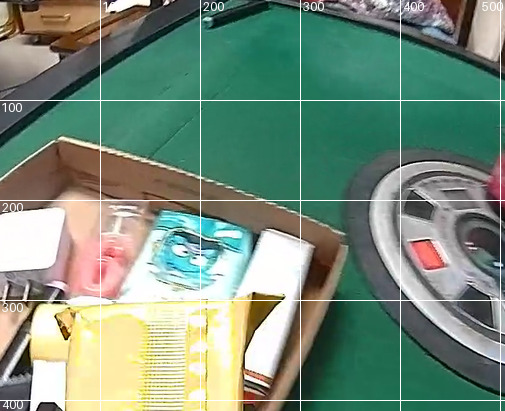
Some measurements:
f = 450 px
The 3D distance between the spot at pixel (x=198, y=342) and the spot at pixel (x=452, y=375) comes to 19 cm.
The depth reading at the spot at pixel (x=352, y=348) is 23 cm.
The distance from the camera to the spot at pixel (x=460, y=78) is 53 cm.
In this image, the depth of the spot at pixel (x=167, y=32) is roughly 54 cm.
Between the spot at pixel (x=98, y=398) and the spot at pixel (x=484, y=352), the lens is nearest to the spot at pixel (x=98, y=398).
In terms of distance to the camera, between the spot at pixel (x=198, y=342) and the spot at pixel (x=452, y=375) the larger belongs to the spot at pixel (x=452, y=375).
